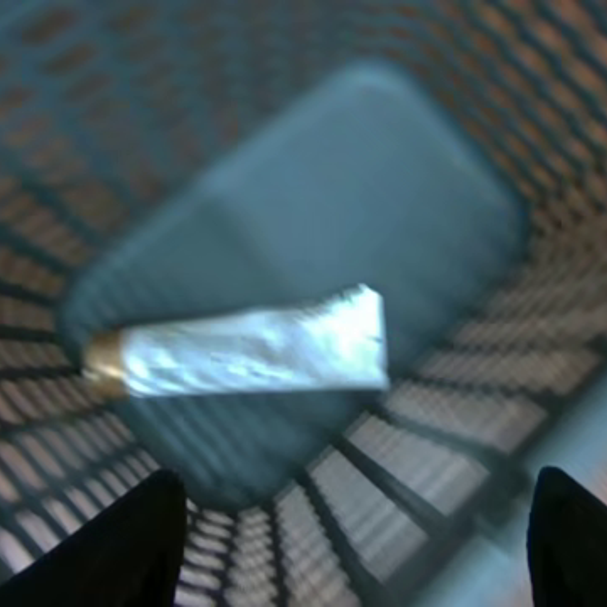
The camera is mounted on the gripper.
Measured sideways from the fingers, the position of the basket at (100, 166) is 14.0cm to the left.
In the wrist view, the vertical jog that puts the tool tip in line with the basket at (100, 166) is 0.6cm up.
In this image, the depth of the basket at (100, 166) is roughly 31.1cm.
